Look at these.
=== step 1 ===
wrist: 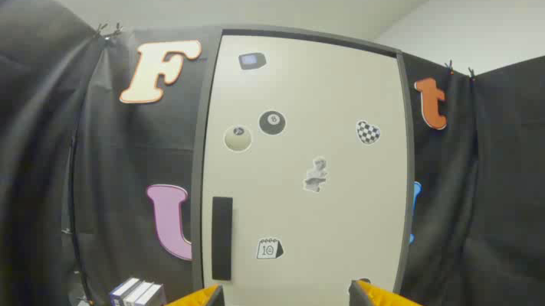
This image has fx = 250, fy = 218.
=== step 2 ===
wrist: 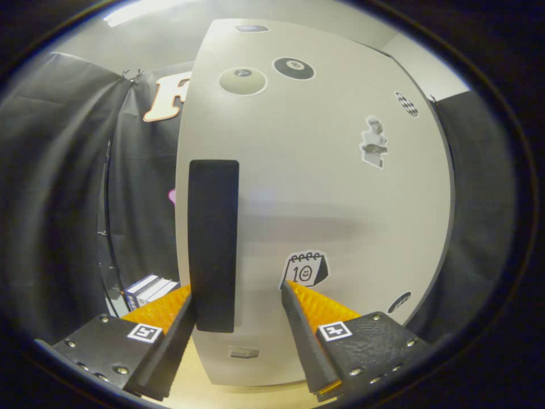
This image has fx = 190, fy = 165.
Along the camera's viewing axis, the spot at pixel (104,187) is 21 inches out.
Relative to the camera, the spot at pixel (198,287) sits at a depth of 4 inches.
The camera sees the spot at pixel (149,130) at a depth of 23 inches.
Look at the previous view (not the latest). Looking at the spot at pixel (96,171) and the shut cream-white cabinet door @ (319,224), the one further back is the spot at pixel (96,171).
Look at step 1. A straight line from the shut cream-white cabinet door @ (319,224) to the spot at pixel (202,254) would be 8 inches long.
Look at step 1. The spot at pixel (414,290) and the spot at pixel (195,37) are 62 inches apart.
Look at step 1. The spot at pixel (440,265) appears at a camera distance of 34 inches.
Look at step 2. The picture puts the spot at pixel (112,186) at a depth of 22 inches.
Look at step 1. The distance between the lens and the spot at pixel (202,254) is 13 inches.
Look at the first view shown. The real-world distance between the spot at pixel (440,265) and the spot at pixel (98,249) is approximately 57 inches.
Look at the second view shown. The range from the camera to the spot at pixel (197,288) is 4 inches.
